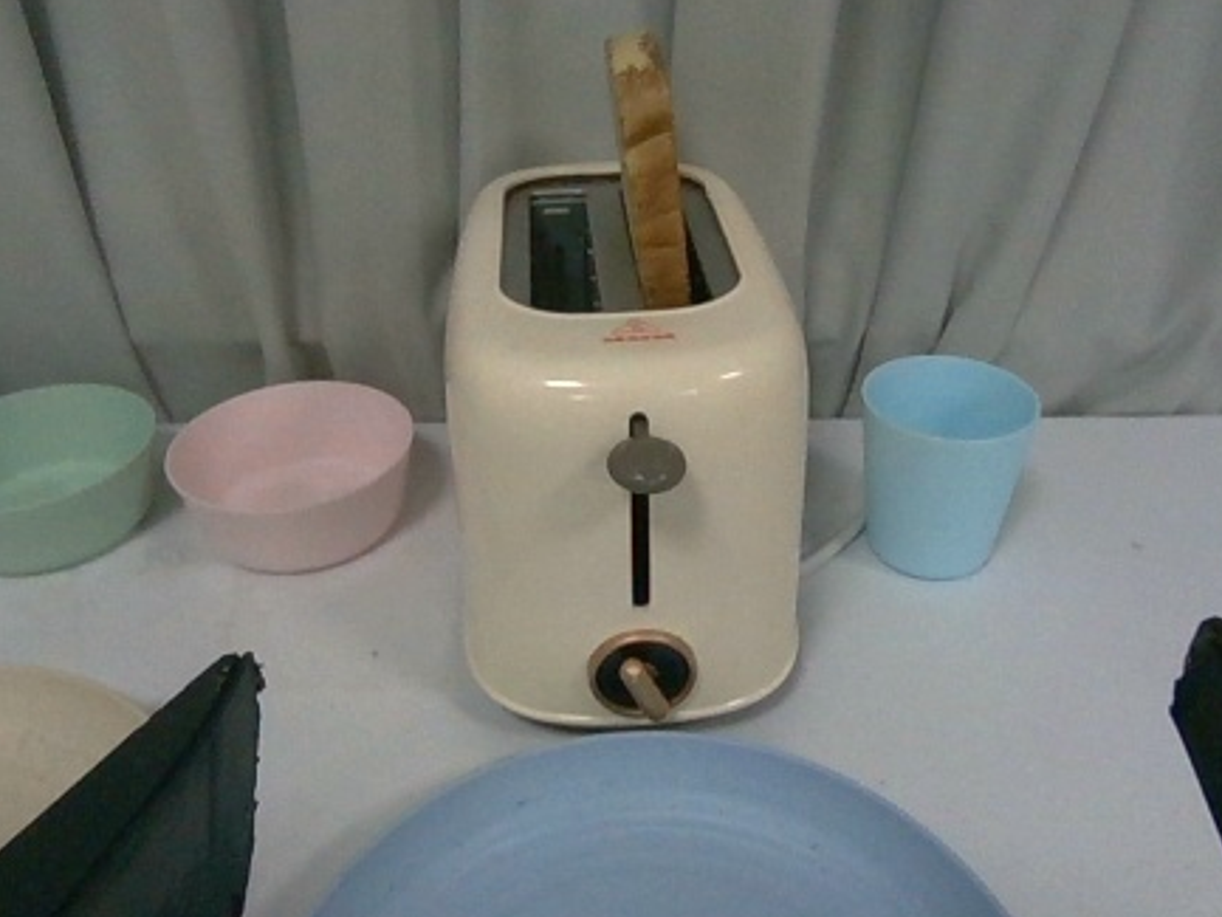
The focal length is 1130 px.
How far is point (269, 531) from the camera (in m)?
0.49
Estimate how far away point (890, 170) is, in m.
0.52
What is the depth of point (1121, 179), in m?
0.52
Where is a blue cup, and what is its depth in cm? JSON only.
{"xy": [955, 509], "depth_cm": 47.0}
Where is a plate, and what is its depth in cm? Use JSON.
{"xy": [622, 901], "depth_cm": 35.7}
